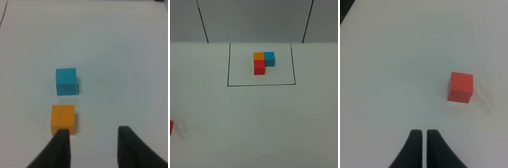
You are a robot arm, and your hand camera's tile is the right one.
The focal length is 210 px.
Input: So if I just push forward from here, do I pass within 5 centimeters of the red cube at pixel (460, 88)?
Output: No
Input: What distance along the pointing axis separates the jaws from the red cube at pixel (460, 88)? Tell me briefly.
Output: Approx. 22.9 centimeters.
